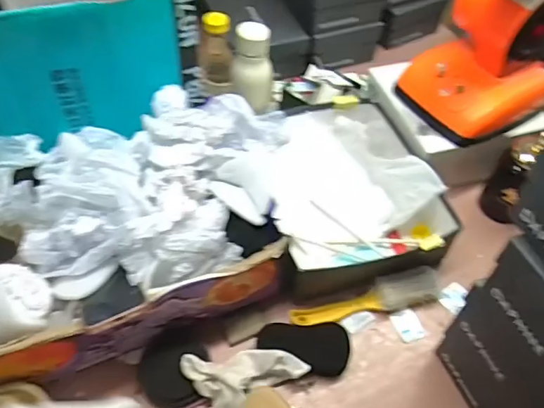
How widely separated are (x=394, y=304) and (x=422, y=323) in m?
0.058

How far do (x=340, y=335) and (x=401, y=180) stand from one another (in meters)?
0.257

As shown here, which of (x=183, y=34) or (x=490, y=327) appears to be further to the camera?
(x=183, y=34)

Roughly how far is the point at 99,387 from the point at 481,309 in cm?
49.4

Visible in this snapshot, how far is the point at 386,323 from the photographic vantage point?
715 millimetres

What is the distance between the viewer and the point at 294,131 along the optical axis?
0.841m

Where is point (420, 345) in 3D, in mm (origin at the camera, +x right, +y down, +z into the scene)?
(207, 197, 690)

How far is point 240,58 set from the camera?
0.781 m

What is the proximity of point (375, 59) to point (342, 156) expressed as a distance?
0.387 meters

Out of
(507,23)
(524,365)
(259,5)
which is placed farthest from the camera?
(259,5)

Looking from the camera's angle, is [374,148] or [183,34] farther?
[374,148]

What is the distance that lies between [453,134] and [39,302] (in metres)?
0.631

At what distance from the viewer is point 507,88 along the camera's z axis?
74.0cm

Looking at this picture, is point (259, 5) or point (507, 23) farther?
point (259, 5)

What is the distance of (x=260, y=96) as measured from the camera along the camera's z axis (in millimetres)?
819

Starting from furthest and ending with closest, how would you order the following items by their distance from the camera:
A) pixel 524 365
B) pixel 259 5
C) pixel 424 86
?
1. pixel 259 5
2. pixel 424 86
3. pixel 524 365

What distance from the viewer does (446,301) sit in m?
0.738

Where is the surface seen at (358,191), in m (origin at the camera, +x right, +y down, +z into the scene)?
(0.140, -0.020, 0.807)

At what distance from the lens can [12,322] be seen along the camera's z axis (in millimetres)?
555

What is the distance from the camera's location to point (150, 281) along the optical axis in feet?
1.948

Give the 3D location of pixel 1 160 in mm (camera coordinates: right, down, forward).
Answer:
(-375, -61, 685)

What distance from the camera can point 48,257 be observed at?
61.3 cm

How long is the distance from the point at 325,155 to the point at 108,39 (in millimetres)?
377
